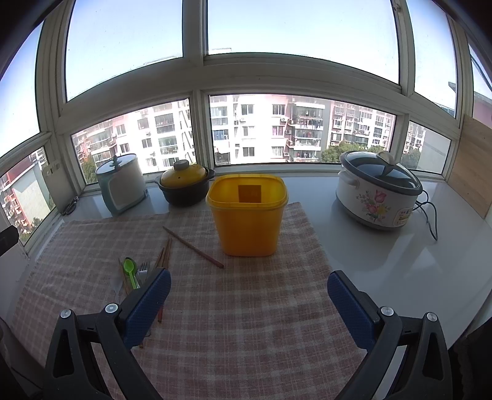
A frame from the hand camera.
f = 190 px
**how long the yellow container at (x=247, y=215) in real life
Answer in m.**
Roughly 0.182 m at its longest.

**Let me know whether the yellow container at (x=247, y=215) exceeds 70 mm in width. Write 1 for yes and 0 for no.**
1

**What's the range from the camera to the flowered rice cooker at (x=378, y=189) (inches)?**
Approximately 15.1 in.

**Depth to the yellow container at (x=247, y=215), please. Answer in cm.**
I'd say 33.5 cm.

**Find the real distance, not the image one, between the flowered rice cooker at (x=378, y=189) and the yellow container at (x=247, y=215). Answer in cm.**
33.3 cm or so.

